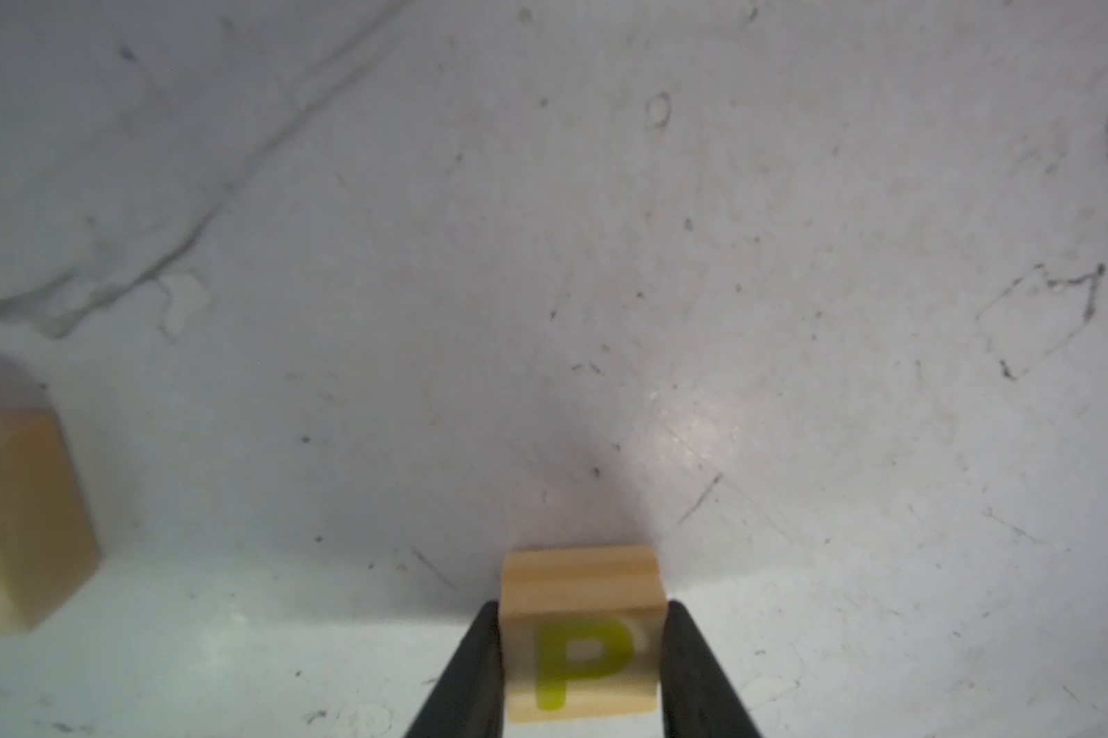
[request] Wider than 6 cm? I mean the block @ (582,607). Reply YES or NO.
[reply] NO.
